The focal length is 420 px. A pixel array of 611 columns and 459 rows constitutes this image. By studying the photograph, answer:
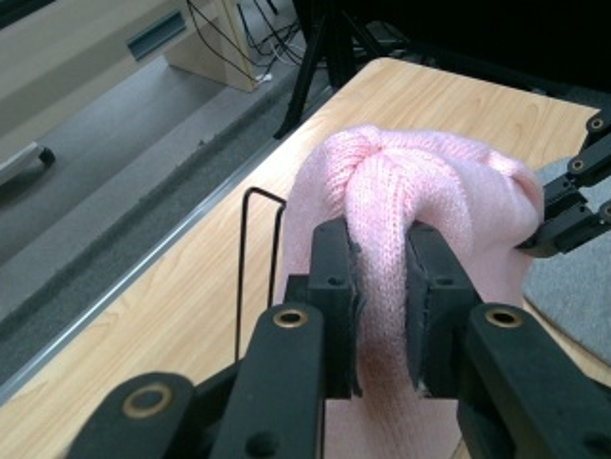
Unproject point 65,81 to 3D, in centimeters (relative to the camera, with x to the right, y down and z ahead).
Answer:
(-66.4, -41.2, 118.8)

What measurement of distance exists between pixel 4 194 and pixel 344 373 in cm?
189.5

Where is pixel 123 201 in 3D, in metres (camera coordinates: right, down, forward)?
(-0.616, -0.094, 1.444)

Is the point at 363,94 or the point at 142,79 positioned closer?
the point at 363,94

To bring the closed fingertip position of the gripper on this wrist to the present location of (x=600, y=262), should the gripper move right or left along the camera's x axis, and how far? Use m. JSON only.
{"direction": "right", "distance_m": 0.241}

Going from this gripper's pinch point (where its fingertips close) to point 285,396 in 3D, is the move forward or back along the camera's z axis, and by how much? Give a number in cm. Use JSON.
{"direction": "back", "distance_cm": 5.9}

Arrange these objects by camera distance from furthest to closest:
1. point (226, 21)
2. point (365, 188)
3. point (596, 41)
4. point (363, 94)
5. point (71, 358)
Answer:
point (226, 21)
point (596, 41)
point (363, 94)
point (71, 358)
point (365, 188)

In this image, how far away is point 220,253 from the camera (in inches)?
17.72

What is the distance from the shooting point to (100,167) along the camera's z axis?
5.201 ft

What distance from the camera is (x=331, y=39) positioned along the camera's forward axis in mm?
1418

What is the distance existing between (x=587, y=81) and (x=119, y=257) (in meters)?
1.532

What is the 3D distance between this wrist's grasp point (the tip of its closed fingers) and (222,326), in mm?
309

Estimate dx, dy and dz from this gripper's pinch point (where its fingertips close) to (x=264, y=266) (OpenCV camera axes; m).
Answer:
(-0.058, 0.030, 0.313)

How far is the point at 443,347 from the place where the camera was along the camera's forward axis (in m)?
0.078

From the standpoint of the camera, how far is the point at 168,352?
390mm

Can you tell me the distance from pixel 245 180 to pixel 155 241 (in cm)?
88.9

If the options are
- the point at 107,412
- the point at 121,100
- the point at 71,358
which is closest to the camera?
the point at 107,412

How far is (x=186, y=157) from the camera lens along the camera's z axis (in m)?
1.518

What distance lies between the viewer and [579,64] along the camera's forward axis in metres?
1.192

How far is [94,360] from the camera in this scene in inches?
15.92

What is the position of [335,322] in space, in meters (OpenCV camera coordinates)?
(0.006, 0.017, 0.078)

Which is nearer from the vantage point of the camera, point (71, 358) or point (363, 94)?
point (71, 358)

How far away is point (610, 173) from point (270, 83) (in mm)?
1639

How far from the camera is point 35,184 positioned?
1.601 metres

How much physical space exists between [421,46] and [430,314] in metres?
1.654

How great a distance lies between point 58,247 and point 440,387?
1.531 meters

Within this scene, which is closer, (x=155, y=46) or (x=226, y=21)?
(x=155, y=46)
